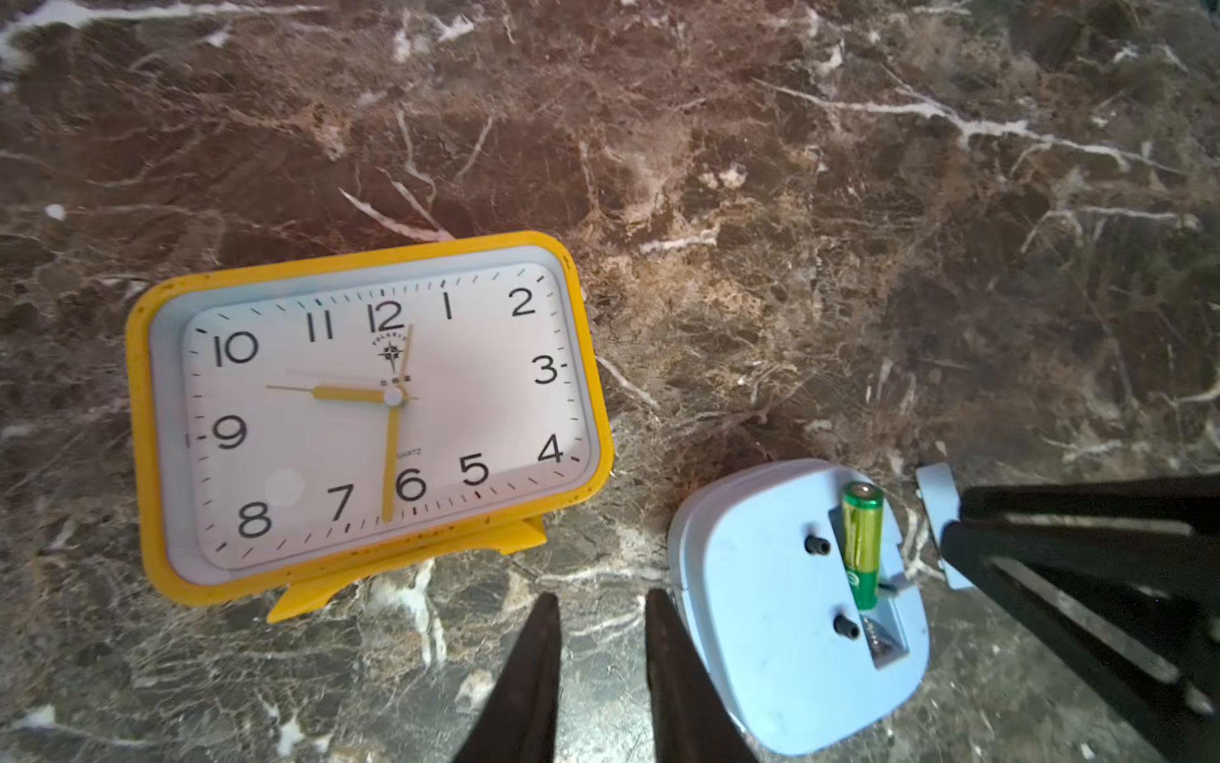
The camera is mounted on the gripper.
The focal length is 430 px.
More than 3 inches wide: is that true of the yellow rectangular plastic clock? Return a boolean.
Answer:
true
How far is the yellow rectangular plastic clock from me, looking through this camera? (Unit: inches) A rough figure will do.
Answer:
6
